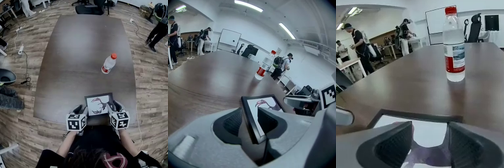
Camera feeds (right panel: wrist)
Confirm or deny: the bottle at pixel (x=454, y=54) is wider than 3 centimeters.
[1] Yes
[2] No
[1]

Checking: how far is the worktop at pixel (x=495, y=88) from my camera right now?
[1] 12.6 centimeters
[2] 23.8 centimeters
[2]

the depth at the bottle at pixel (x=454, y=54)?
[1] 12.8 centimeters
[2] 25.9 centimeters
[2]

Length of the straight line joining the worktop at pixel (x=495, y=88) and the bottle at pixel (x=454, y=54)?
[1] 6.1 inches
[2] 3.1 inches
[1]

